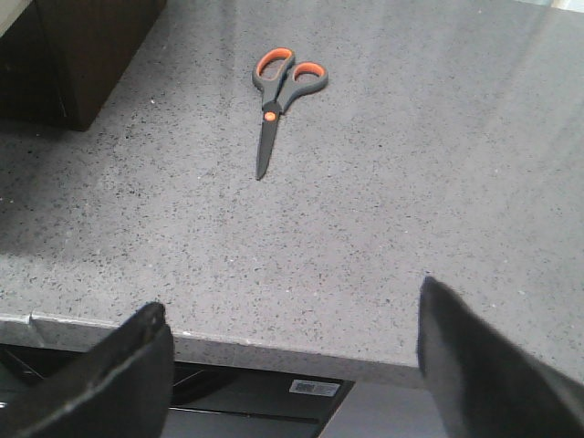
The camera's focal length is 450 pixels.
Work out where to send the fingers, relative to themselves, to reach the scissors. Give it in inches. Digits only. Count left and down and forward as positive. +0.6, -0.9, +14.9
